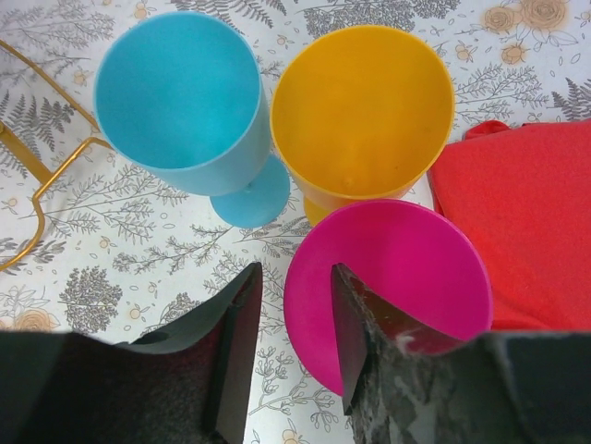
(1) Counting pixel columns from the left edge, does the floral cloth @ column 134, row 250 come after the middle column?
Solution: no
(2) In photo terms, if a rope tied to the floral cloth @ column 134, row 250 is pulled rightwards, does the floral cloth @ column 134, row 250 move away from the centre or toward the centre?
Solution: toward the centre
